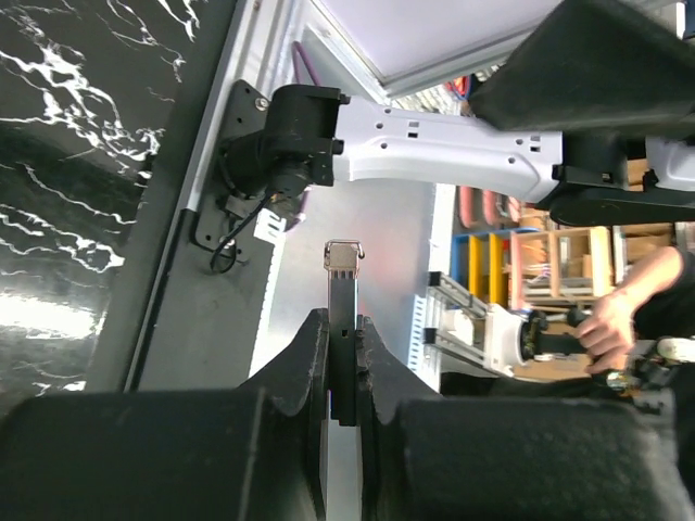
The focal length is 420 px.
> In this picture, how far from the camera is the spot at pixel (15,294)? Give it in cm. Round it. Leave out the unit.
31
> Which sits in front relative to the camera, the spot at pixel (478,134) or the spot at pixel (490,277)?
spot at pixel (478,134)
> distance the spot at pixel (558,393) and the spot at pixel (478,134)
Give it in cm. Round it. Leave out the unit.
73
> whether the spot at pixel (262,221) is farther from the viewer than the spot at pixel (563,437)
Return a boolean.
True
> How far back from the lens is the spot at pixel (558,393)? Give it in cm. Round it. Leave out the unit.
88
